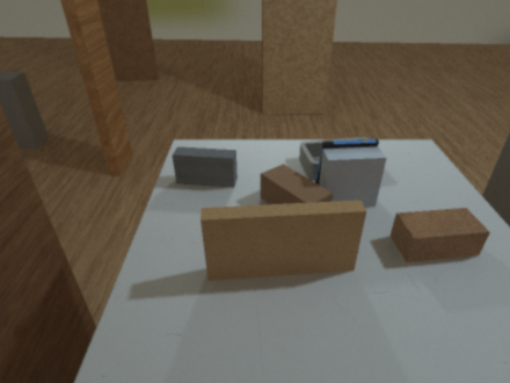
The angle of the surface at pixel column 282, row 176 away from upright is 90 degrees.
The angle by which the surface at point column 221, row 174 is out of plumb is 0 degrees.
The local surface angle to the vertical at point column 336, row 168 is 0 degrees.
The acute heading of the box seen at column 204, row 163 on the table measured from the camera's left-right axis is 7 degrees.
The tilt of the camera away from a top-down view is 55 degrees.
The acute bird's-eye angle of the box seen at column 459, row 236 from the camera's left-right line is 6 degrees.
